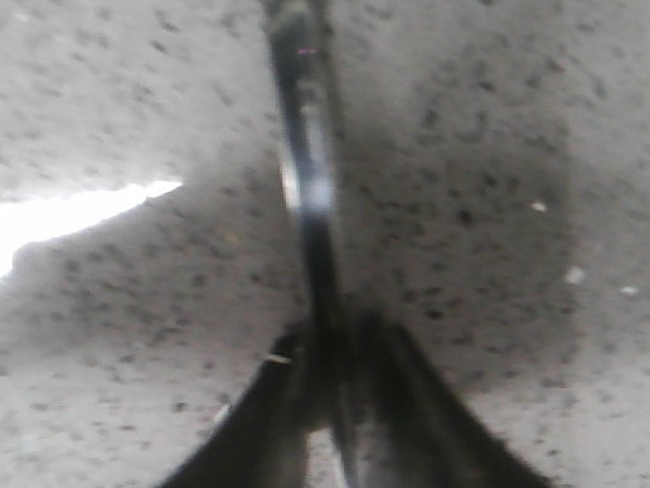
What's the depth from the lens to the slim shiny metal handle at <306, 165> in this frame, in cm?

Approx. 11.2 centimetres

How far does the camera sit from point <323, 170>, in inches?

Approx. 4.4 inches

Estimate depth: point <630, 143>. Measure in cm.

Approx. 11.8 centimetres

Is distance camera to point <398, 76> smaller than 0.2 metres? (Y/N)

Y

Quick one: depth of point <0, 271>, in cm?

Approx. 11.3 centimetres

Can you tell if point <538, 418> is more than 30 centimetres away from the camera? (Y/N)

N

